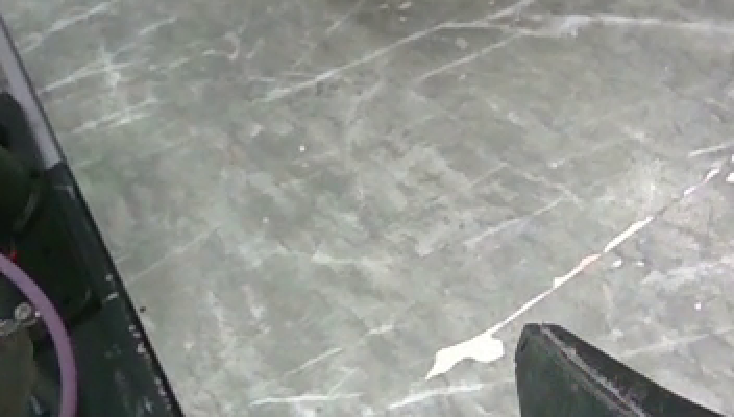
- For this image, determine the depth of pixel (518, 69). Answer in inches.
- It's roughly 17.9 in from the lens.
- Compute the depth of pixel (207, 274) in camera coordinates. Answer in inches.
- Roughly 17.8 in.
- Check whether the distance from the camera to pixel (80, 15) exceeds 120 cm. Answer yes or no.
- No.
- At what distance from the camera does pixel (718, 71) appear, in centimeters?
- 41.6 cm, roughly.
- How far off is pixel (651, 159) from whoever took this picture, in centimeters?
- Pixel (651, 159) sits about 40.3 cm away.
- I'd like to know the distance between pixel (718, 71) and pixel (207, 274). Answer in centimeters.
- 25.8 cm
